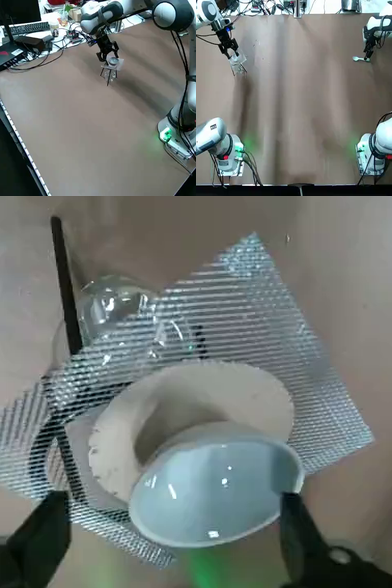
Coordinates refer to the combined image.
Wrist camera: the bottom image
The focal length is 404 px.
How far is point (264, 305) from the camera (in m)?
0.128
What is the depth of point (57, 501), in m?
0.132
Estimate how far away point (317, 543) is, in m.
0.106
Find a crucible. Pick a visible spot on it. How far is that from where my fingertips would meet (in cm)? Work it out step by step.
Where the fingertips would meet: at (177, 502), depth: about 15.6 cm
Crucible: at (213, 491), depth: about 14.7 cm
Ahead = object depth - fingertip depth = 14.7 - 15.6 = -0.9 cm
Right of the fingertips: about 1.3 cm
Down from the fingertips: about -0.7 cm
Total distance = sqrt(ahead^2 + right^2 + down^2) = sqrt((-0.9)^2 + 1.3^2 + (-0.7)^2) = 1.7 cm
